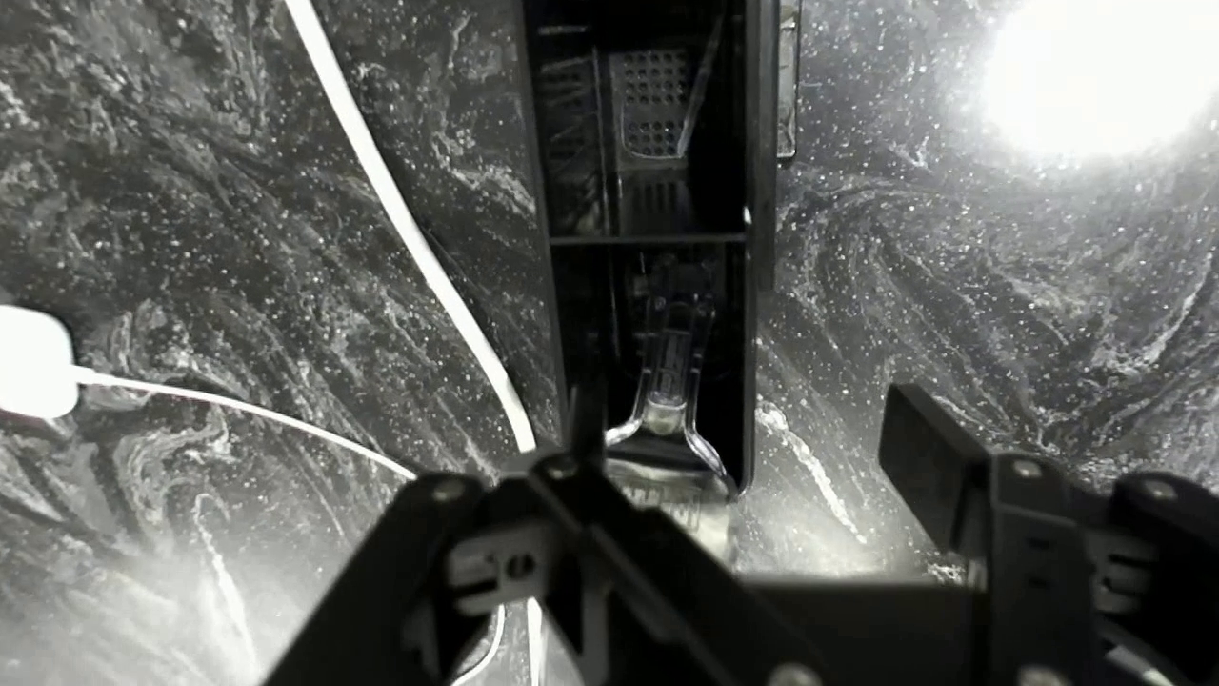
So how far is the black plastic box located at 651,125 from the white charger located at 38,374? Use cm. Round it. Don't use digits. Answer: Thirty-eight centimetres
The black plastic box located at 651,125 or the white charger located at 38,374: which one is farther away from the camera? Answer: The white charger
